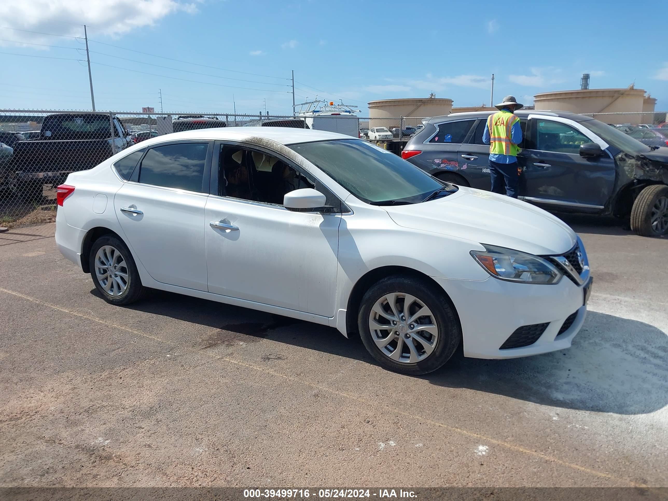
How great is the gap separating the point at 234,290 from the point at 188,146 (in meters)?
1.38

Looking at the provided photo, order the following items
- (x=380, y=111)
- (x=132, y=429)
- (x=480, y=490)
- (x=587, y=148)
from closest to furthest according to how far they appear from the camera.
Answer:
1. (x=480, y=490)
2. (x=132, y=429)
3. (x=587, y=148)
4. (x=380, y=111)

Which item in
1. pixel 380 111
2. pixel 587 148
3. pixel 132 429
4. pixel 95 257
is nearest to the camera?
pixel 132 429

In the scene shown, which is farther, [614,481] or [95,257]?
[95,257]

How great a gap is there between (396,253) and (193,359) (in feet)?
5.84

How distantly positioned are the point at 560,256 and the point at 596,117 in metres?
22.4

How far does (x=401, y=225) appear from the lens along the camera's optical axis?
3711 millimetres

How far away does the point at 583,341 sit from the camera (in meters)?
4.25

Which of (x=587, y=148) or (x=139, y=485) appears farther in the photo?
(x=587, y=148)

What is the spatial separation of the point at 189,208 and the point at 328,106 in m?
26.8

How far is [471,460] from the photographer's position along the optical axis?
113 inches

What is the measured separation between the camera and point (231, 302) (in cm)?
449

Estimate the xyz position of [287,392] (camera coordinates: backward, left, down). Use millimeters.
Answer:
(-3607, 309, 949)

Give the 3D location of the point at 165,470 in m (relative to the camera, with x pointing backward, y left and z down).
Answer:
(-2.85, 0.89, 1.16)

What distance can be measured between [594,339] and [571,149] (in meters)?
4.53

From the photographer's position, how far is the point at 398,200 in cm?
411

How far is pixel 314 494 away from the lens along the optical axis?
263 cm

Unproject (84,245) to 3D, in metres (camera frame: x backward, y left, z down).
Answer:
(-5.30, 2.45, -0.04)

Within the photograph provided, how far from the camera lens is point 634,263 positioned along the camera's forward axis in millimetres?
6387

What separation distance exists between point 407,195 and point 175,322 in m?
2.37

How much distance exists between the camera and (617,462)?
111 inches

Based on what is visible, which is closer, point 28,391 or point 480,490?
point 480,490

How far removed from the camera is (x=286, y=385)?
3715 mm
